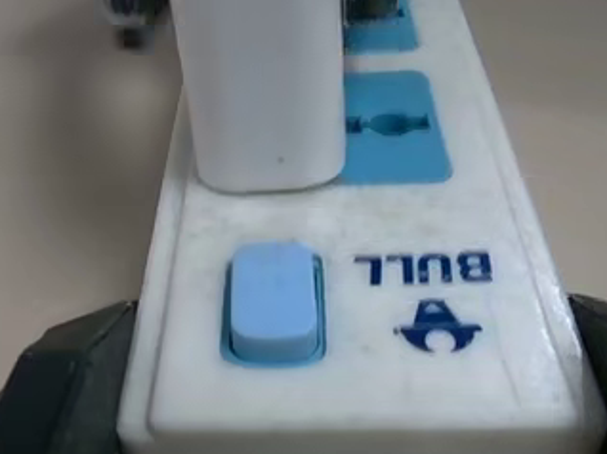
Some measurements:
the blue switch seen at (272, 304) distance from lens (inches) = 3.6
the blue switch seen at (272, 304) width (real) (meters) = 0.012
